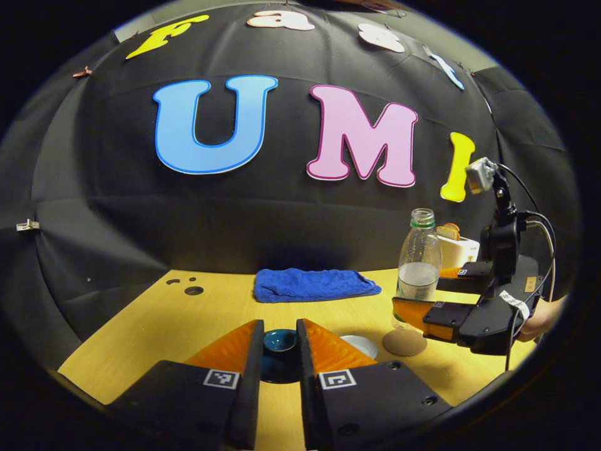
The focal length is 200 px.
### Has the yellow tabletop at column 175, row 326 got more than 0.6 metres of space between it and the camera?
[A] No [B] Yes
A

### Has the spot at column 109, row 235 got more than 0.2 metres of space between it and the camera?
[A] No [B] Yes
B

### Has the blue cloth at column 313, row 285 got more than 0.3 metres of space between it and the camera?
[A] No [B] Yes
B

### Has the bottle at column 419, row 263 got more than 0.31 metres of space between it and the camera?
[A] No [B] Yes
A

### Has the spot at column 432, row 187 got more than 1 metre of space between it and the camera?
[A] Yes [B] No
B

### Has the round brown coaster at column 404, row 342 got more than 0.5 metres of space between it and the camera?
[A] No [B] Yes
A

